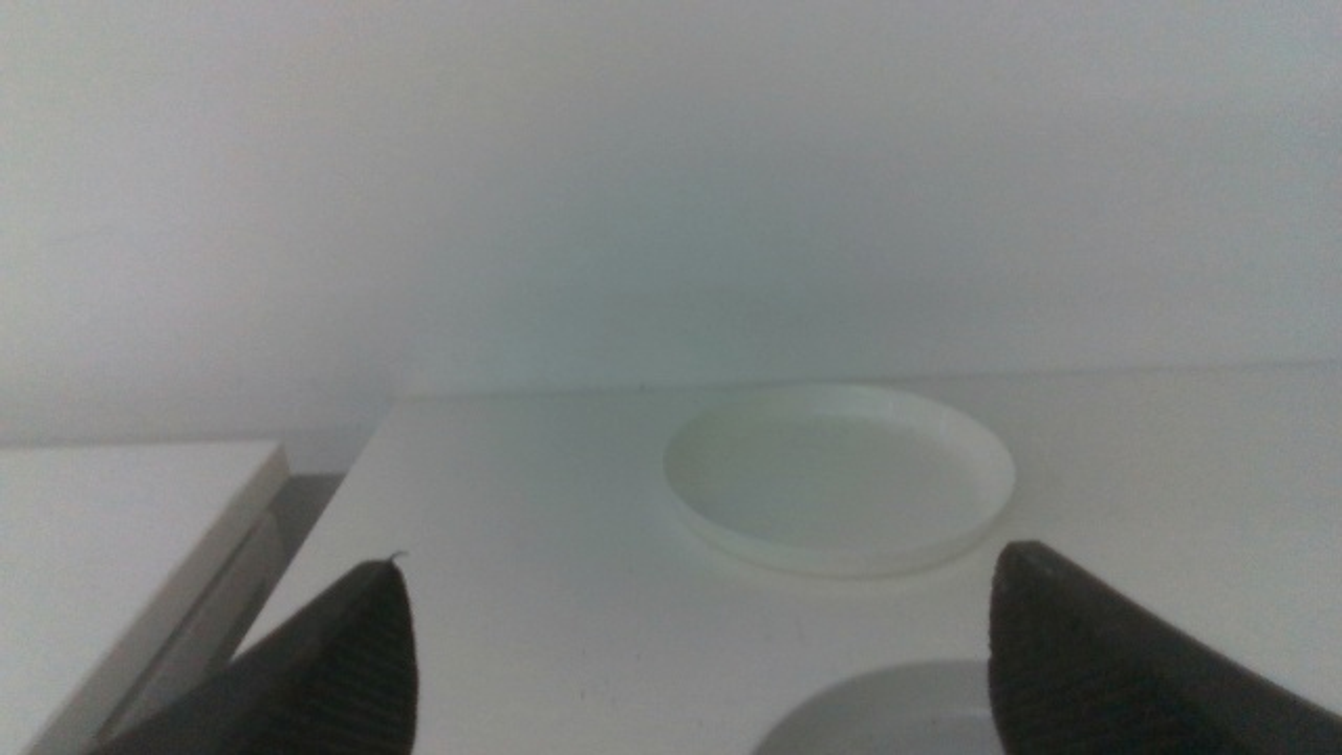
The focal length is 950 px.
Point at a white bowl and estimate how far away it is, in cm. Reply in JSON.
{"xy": [841, 481], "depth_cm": 55.1}
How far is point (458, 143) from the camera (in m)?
0.592
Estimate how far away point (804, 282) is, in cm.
63.2
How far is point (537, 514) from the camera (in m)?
0.532
